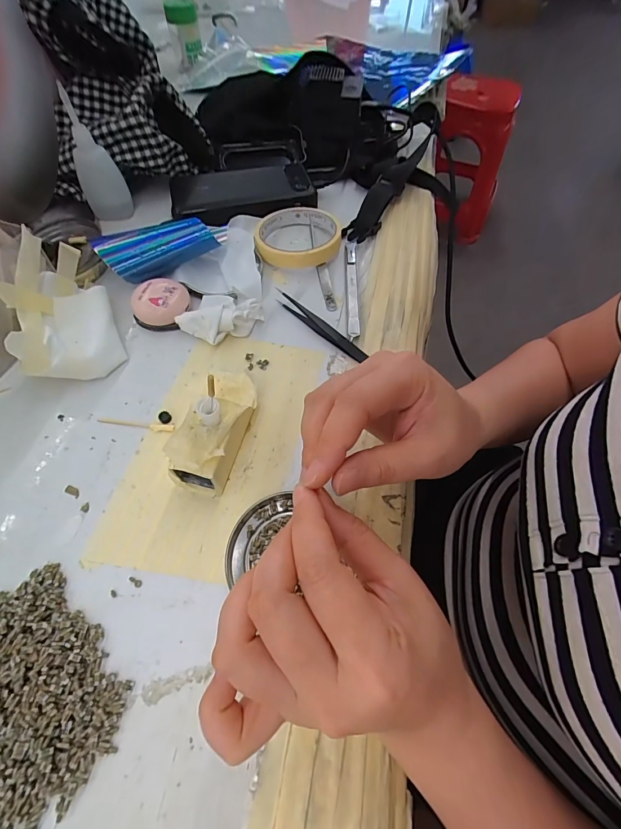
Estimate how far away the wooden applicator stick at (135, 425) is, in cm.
27.5
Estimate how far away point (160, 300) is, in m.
0.31
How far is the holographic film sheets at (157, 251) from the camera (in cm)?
33.7
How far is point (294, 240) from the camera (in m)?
0.37
